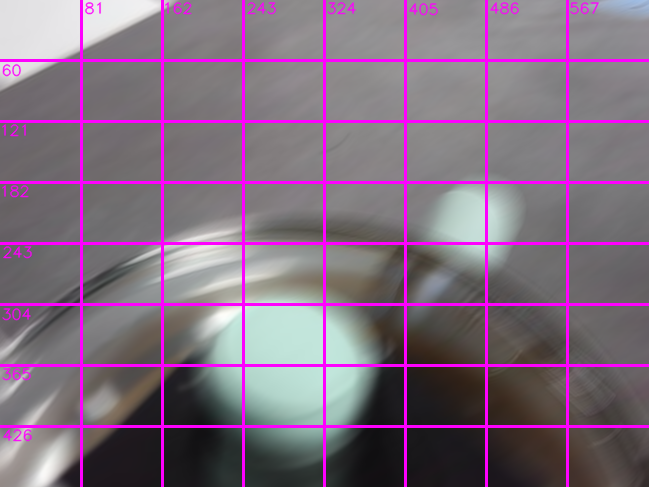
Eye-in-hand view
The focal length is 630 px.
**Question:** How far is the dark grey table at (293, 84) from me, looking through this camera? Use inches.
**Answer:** 21.5

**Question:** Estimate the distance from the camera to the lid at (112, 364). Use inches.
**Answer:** 6.3

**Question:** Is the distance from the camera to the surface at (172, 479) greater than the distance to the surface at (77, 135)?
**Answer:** No

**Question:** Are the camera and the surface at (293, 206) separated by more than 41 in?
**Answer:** No

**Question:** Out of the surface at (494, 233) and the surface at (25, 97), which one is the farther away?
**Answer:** surface at (25, 97)

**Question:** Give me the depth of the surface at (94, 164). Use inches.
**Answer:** 18.1

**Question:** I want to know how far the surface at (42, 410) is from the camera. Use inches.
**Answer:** 6.0

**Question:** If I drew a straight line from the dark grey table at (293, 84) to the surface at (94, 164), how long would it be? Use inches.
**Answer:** 7.3

